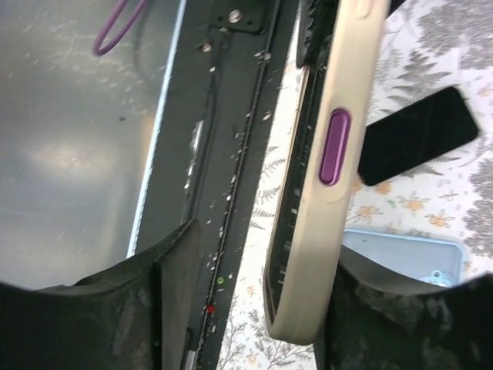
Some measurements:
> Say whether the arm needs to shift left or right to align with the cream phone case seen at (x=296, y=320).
right
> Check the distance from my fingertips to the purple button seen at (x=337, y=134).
8 cm
